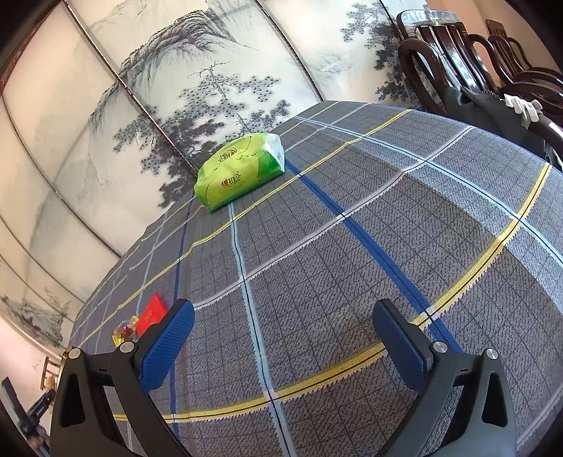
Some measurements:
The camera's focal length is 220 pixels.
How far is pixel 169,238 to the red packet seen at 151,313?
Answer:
Roughly 19.6 cm.
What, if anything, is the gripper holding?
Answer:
The gripper is not holding anything.
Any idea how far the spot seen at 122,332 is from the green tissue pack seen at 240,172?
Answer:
Roughly 27.9 cm.
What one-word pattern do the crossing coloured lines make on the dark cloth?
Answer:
Plaid
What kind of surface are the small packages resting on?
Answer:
They are resting on a surface covered with dark grey fabric.
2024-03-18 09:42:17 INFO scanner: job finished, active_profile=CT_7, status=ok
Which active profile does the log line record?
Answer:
CT_7
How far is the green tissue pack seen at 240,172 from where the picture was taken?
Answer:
Roughly 28.1 cm.
